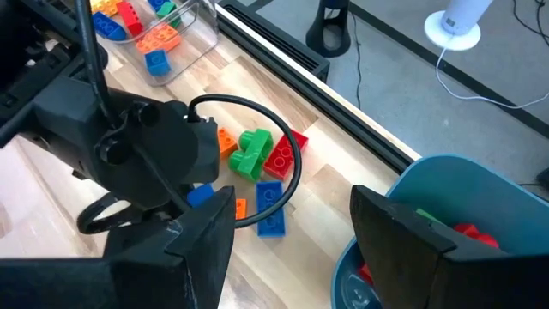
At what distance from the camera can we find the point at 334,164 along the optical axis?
1.224ft

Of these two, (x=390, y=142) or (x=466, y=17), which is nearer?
(x=390, y=142)

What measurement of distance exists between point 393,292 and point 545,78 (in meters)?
1.924

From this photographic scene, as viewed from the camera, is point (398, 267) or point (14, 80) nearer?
point (398, 267)

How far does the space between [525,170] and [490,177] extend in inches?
52.66

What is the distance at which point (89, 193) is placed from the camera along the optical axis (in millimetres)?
372

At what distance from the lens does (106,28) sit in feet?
1.491

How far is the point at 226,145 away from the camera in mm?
371

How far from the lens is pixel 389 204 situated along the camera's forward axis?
0.286 ft

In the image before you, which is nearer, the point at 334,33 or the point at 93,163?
the point at 93,163

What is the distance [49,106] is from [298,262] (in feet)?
0.913

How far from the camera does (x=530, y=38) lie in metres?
1.504

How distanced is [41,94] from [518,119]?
174.0 cm

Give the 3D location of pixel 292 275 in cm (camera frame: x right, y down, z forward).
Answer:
(2.1, 14.1, 32.0)

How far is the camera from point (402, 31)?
156.2 cm

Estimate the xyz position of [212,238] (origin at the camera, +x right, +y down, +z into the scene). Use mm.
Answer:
(-16, 23, 73)

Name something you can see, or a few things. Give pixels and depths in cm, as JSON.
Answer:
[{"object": "teal tub", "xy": [429, 189], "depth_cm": 28.5}, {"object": "red brick", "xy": [283, 154], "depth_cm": 36.3}]

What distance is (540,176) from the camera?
1.172 metres
